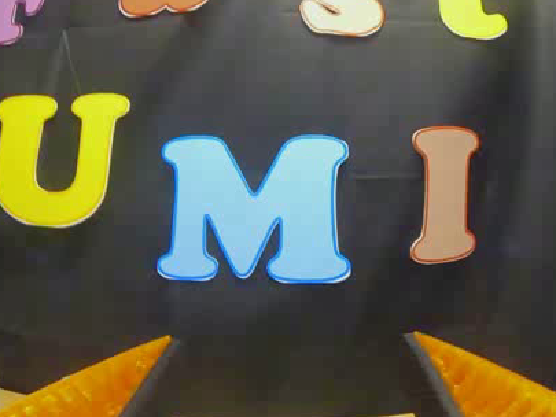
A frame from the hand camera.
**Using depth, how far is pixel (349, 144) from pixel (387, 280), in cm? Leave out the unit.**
28.2

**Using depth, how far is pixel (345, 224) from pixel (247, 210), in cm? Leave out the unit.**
16.7

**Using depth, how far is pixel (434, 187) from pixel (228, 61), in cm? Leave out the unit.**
45.0

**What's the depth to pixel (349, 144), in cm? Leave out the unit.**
76.3

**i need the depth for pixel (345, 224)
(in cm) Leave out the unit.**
76.2

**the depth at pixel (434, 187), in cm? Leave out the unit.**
76.4

